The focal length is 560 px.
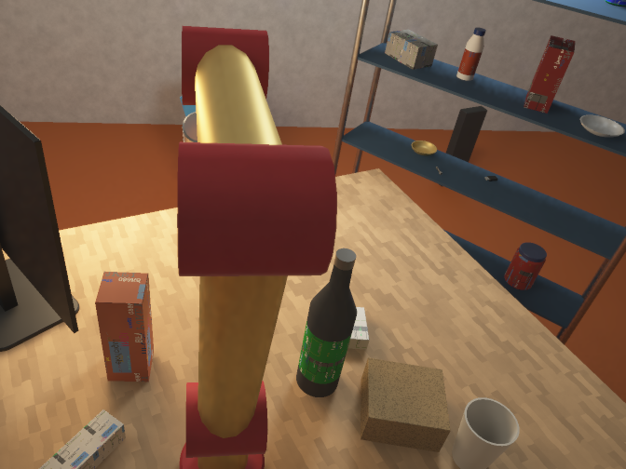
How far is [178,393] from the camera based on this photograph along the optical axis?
940mm

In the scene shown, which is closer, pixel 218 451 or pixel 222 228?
pixel 222 228

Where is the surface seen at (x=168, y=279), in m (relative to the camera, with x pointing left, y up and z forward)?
(0.303, -0.094, 1.143)

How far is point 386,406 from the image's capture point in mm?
904

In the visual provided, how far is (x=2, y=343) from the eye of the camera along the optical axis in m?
0.95

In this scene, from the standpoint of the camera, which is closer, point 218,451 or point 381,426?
point 218,451

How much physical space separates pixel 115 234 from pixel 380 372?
26.28 inches

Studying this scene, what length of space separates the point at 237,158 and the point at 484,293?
990 mm

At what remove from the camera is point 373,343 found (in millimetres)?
1089

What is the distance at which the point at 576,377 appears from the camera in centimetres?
109.8

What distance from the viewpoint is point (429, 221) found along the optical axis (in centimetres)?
143.2

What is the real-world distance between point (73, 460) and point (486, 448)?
60.6 centimetres

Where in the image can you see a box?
(126,326)

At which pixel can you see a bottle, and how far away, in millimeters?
[328,330], 866 millimeters

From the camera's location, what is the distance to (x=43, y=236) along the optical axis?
73.6cm

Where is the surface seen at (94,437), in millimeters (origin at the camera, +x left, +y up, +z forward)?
(327, -305, 813)

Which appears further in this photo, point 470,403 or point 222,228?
point 470,403

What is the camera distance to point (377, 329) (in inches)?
44.06

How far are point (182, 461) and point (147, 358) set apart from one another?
0.604 feet
